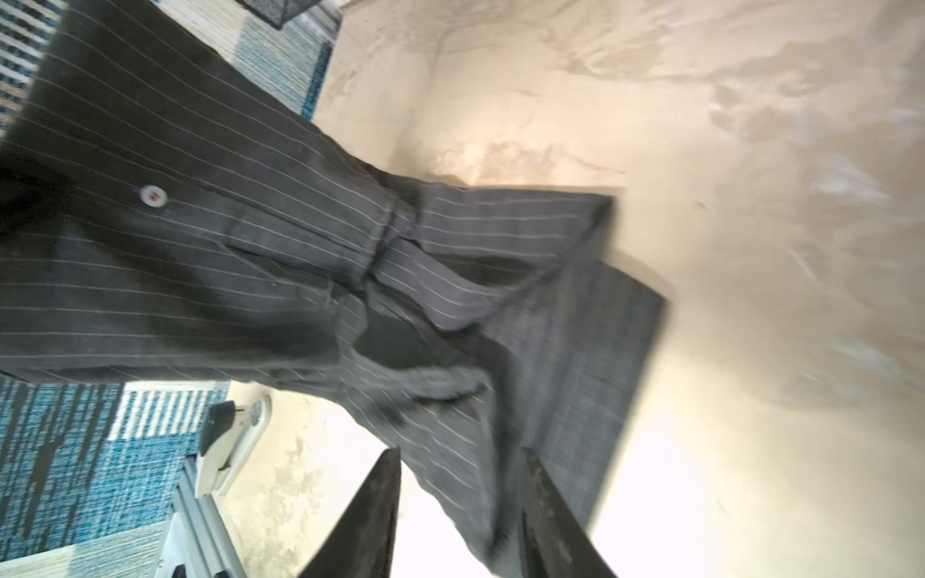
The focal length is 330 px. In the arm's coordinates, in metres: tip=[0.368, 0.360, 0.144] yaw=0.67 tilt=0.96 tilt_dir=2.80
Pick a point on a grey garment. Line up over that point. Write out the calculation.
Grey garment: pixel (429, 304)
Spot straight below the gripper: (577, 433)
Error right in the image ≈ -0.097 m
Error up in the image ≈ 0.081 m
Image right, in the arm's axes = (cos(yaw), sin(yaw)) = (cos(0.67), sin(0.67)) = (0.784, 0.621)
Image up, in the arm's axes = (-sin(yaw), cos(yaw)) = (-0.621, 0.784)
Move = error right · image right + error up · image up = -0.097 · (0.784, 0.621) + 0.081 · (-0.621, 0.784) = (-0.126, 0.003) m
Target = tip + move = (0.368, 0.360) + (-0.126, 0.003) = (0.242, 0.363) m
Length of the move = √((-0.126)² + 0.003²) = 0.126 m
Already lined up (within 0.02 m)? 0.126 ≥ 0.02, so no
